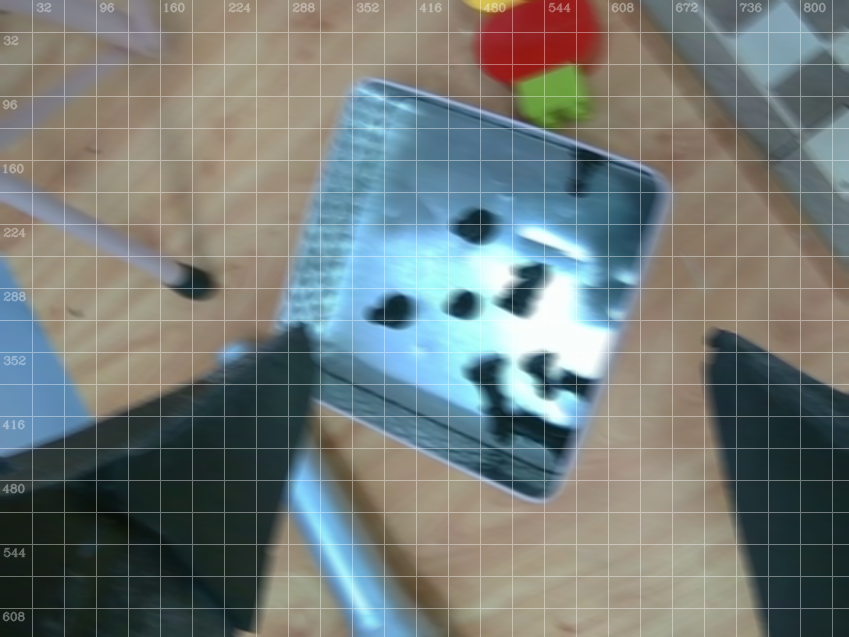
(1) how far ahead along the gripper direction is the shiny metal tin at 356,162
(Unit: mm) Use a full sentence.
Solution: The approach depth from the fingertips to the shiny metal tin at 356,162 is about 205 mm.
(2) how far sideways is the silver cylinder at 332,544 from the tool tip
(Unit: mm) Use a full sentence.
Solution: For the fingers to line up with the silver cylinder at 332,544, the hand should shift 101 mm to the left.
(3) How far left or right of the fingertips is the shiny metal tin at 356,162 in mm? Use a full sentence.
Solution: With respect to the gripper tips, the lateral displacement of the shiny metal tin at 356,162 is 89 mm to the left.
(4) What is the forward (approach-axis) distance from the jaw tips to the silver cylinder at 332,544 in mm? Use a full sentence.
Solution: The silver cylinder at 332,544 lies ahead of the gripper tips, along the gripper axis, by 36 mm.
